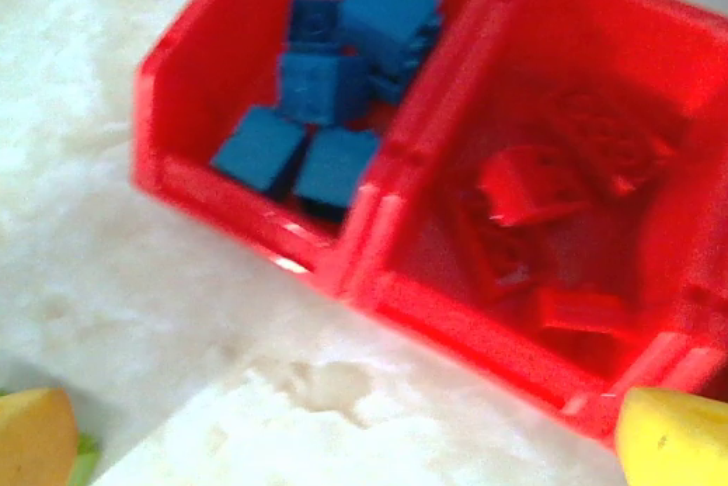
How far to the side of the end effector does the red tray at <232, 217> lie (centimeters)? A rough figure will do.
5 cm left.
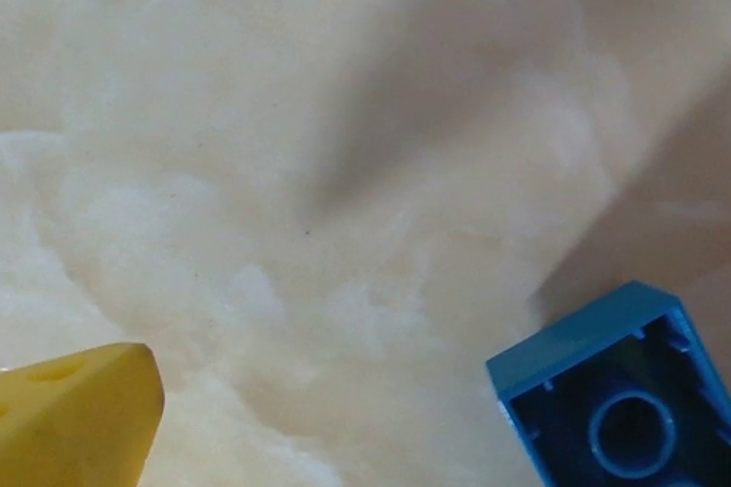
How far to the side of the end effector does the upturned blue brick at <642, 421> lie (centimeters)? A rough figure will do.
3 cm right.
